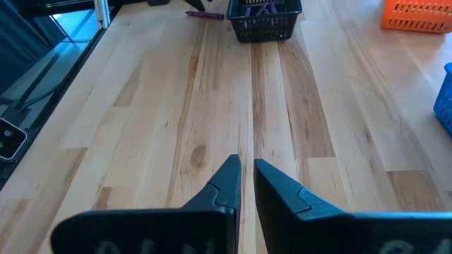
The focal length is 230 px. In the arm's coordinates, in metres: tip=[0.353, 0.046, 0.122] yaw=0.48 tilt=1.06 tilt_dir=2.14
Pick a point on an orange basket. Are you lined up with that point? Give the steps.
Orange basket: at (412, 15)
Spot straight below the gripper: (264, 237)
Error right in the image ≈ 0.238 m
Error up in the image ≈ 0.278 m
Image right, in the arm's axes = (cos(yaw), sin(yaw)) = (cos(0.48), sin(0.48)) = (0.887, 0.462)
Image up, in the arm's axes = (-sin(yaw), cos(yaw)) = (-0.462, 0.887)
Move = error right × image right + error up × image up = 0.238 × (0.887, 0.462) + 0.278 × (-0.462, 0.887) = (0.083, 0.357) m
New position = tip + move = (0.353, 0.046) + (0.083, 0.357) = (0.436, 0.403) m
Distance to move = √(0.083² + 0.357²) = 0.367 m
Lined up (within 0.02 m)? 0.367 ≥ 0.02, so no
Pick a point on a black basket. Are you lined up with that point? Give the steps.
Black basket: at (258, 28)
Spot straight below the gripper: (264, 237)
Error right in the image ≈ 0.019 m (as if seen from straight overhead; perspective puts the point's pixel left of the landing spot)
Error up in the image ≈ 0.296 m
Image right, in the arm's axes = (cos(yaw), sin(yaw)) = (cos(0.48), sin(0.48)) = (0.887, 0.462)
Image up, in the arm's axes = (-sin(yaw), cos(yaw)) = (-0.462, 0.887)
Move = error right × image right + error up × image up = 0.019 × (0.887, 0.462) + 0.296 × (-0.462, 0.887) = (-0.120, 0.271) m
New position = tip + move = (0.353, 0.046) + (-0.120, 0.271) = (0.233, 0.317) m
Distance to move = √((-0.120)² + 0.271²) = 0.296 m
Lined up (within 0.02 m)? 0.296 ≥ 0.02, so no
